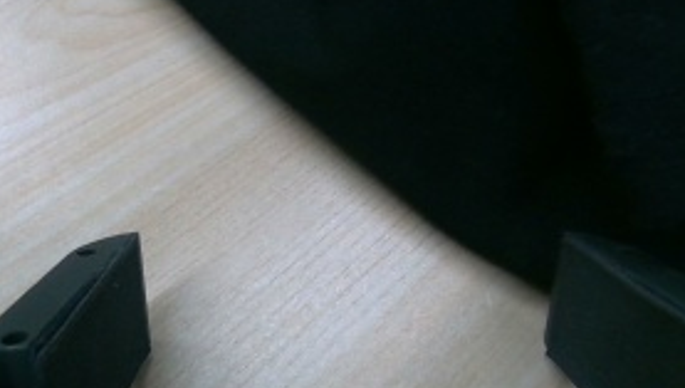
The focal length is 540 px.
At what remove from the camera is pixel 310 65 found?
0.139m

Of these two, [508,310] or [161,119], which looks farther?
[161,119]

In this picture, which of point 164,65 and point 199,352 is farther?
point 164,65

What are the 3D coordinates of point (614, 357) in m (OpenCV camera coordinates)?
(0.039, 0.024, 0.079)

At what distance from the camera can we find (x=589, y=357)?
0.273 feet

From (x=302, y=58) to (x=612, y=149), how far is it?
2.95 inches

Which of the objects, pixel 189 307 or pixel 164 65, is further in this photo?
pixel 164 65

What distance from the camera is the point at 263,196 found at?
12.3 centimetres

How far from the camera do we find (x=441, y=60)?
0.127 metres

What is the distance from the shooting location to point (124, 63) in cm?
14.2

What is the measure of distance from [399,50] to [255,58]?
0.127 ft

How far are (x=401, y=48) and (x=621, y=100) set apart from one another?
49 millimetres

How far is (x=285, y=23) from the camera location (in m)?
0.143

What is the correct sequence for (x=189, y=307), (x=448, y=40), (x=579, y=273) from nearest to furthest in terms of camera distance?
1. (x=579, y=273)
2. (x=189, y=307)
3. (x=448, y=40)

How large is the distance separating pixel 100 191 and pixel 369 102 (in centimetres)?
6.5

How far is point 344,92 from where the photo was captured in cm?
13.1

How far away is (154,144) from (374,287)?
0.063 m

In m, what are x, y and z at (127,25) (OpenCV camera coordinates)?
(-0.061, -0.047, 0.150)

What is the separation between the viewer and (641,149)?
0.372ft

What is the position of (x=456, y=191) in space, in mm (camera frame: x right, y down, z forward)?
(23, 0, 110)

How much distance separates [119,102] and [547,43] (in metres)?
0.103

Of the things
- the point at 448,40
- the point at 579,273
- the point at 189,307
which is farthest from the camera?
the point at 448,40

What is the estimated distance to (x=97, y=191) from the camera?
0.394ft
